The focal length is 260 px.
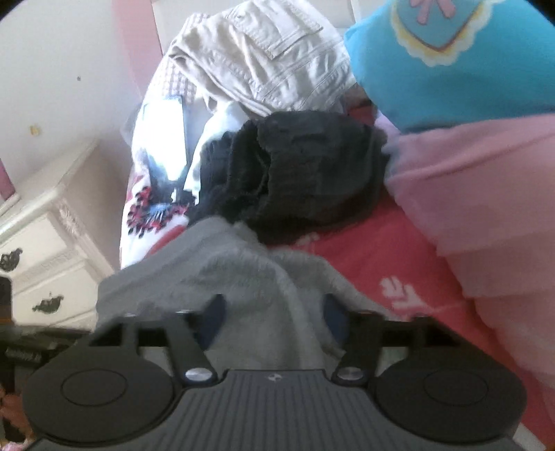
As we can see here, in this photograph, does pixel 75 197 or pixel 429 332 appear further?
pixel 75 197

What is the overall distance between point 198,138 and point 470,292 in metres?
0.37

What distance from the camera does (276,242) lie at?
24.2 cm

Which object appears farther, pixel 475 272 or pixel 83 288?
pixel 83 288

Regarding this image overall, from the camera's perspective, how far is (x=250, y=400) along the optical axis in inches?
1.92

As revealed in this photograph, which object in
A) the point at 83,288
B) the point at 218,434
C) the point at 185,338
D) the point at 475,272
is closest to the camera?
the point at 218,434

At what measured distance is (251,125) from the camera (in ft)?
0.68

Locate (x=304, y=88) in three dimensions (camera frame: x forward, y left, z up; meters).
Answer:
(0.331, -0.045, 0.214)

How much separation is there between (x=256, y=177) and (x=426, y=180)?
14.6 centimetres

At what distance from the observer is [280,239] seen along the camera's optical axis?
0.796 ft

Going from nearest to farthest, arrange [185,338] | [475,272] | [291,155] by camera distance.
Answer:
[185,338] → [475,272] → [291,155]

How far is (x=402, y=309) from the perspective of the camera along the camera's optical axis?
17.7cm

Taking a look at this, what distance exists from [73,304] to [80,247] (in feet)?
0.89

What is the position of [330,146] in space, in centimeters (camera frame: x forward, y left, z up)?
(24.9, -5.9, 9.2)

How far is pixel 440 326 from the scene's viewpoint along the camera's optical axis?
0.07m

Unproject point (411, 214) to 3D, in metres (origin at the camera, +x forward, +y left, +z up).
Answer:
(0.211, -0.126, 0.020)

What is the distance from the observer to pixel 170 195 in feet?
1.18

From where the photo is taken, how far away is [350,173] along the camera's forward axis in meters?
0.25

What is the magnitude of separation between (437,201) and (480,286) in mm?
72

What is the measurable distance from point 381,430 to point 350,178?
24.2cm

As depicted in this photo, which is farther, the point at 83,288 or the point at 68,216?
the point at 83,288

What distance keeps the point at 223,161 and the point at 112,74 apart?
0.74 m

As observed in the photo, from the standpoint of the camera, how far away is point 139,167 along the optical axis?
40.5 centimetres
